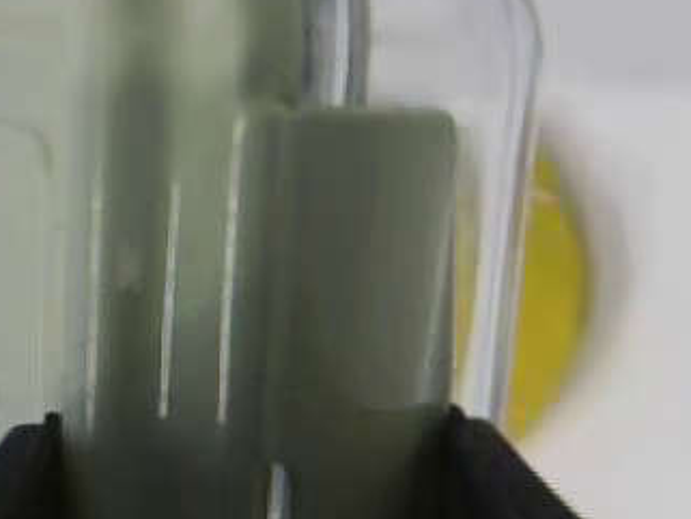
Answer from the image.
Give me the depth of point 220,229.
10.1 centimeters.
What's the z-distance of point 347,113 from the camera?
10.1 centimeters.
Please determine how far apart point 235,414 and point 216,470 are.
0.6 centimeters.
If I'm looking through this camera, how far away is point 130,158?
10.4 centimeters.
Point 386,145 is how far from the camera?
10.3 centimeters.
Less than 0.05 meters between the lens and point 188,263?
No.
